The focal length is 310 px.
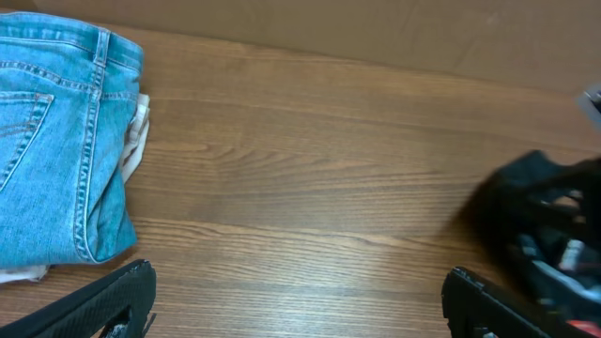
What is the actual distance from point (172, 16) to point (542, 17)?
26.03 inches

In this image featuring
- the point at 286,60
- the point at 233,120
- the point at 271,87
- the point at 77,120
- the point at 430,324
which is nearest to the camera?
the point at 77,120

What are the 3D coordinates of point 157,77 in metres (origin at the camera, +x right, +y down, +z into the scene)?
(-0.243, -0.155, 0.510)

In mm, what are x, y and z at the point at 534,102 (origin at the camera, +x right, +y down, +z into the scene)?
(495, -142, 641)

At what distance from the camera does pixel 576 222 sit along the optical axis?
0.243 meters

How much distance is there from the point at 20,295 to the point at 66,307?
14.38 inches

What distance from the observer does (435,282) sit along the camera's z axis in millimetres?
394

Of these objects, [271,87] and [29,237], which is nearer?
[29,237]

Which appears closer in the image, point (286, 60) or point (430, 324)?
point (430, 324)

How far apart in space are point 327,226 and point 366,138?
17.8 centimetres

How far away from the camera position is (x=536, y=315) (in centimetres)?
6.3

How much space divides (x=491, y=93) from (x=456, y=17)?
0.628ft

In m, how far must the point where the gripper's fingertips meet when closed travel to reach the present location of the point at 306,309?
0.287

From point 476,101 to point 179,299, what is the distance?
0.625 meters

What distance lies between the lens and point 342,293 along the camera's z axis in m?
0.368

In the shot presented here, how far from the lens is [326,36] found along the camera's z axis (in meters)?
0.577

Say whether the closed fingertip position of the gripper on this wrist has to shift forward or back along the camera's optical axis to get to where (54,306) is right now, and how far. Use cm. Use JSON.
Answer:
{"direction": "back", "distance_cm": 3.2}

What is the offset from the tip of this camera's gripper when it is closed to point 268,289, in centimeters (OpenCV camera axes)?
(-3.8, 10.7, 26.2)

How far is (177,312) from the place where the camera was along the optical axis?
1.081 ft

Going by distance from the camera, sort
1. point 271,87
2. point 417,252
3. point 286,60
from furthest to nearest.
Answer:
point 286,60, point 271,87, point 417,252

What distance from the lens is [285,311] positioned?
0.347m

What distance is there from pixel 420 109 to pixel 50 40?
559 millimetres

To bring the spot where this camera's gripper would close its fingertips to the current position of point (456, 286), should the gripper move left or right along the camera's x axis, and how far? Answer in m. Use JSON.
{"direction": "right", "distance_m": 0.046}

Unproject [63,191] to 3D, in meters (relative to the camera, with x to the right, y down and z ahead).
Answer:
(-0.234, 0.021, 0.297)

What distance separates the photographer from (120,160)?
1.231 feet

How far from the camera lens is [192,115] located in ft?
1.567

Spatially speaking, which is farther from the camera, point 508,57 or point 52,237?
point 508,57
